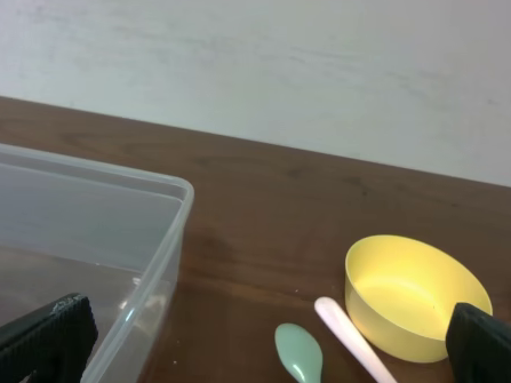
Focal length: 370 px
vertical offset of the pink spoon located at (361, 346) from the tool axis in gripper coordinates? down 155 mm
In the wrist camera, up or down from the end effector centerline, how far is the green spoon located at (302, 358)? down 154 mm
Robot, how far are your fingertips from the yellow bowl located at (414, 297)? 297 mm
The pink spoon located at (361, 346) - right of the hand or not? yes
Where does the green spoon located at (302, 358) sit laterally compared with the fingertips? right 27 mm
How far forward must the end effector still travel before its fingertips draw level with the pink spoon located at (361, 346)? 140 mm
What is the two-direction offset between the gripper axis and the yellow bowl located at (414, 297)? right 139 mm, down 162 mm
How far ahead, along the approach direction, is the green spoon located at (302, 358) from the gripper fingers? 127 mm
